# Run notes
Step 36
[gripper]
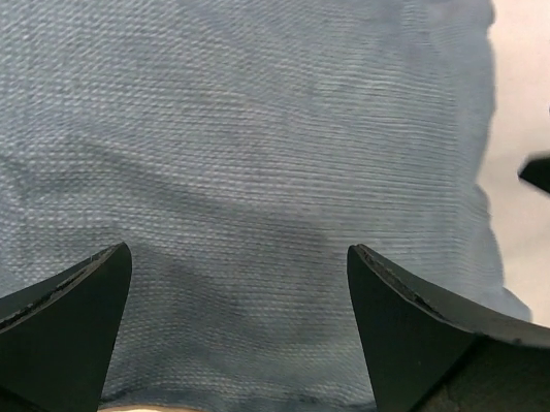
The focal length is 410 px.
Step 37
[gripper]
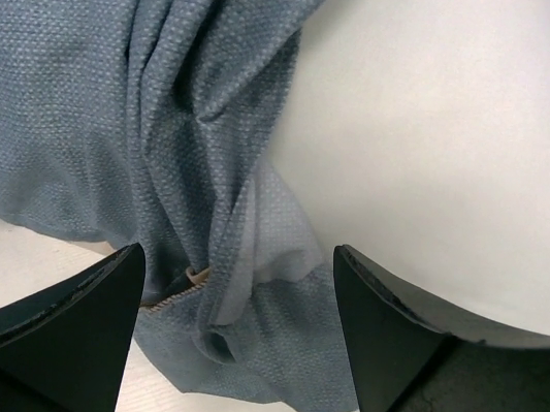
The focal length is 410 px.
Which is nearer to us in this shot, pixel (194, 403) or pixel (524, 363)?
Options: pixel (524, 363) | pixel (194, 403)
pixel (524, 363)

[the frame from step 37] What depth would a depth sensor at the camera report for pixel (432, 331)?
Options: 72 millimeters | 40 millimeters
72 millimeters

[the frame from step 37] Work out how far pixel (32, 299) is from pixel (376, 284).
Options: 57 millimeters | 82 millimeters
82 millimeters

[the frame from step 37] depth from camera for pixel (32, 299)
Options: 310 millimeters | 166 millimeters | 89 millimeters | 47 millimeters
89 millimeters

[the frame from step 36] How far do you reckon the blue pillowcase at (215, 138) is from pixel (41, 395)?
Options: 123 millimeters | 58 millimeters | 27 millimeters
123 millimeters

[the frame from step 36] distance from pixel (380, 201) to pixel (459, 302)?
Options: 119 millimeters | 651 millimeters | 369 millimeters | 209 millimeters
119 millimeters

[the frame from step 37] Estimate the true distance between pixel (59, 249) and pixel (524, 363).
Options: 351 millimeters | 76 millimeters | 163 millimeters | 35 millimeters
351 millimeters

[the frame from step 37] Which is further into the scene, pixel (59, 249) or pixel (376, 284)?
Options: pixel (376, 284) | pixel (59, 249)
pixel (59, 249)

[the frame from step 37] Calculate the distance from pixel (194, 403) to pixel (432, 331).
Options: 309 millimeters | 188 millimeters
309 millimeters

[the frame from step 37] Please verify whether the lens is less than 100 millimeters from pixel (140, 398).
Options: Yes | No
No

